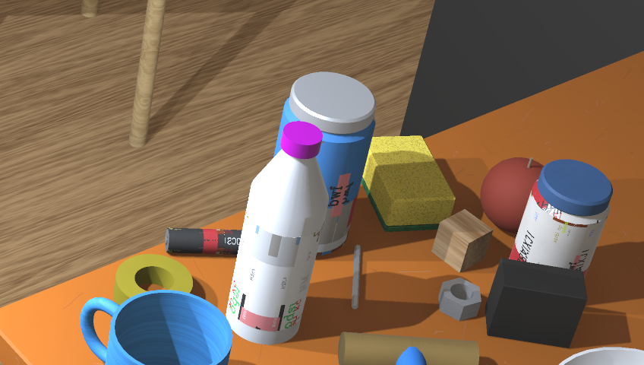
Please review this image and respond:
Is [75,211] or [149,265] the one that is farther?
[75,211]

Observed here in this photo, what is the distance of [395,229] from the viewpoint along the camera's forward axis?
1417 millimetres

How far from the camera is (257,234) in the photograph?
121.5cm

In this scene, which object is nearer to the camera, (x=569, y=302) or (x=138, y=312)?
(x=138, y=312)

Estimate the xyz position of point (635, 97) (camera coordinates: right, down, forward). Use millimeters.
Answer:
(330, -89, 1676)

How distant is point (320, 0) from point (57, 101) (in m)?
0.63

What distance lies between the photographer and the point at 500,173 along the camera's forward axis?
1421mm

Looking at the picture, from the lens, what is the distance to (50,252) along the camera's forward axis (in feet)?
7.55

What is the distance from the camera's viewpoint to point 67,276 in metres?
2.27

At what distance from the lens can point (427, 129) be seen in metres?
2.62

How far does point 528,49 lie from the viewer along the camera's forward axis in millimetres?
2405

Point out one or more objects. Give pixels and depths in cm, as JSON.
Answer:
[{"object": "battery", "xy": [202, 241], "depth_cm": 133.4}, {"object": "sponge", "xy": [405, 185], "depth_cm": 141.6}]

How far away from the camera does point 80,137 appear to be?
2.53 meters

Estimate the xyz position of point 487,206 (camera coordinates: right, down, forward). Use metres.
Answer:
(0.149, 0.021, 1.427)

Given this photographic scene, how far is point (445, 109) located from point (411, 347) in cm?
134.3

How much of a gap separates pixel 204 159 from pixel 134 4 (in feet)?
1.51

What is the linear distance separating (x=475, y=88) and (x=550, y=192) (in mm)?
1209
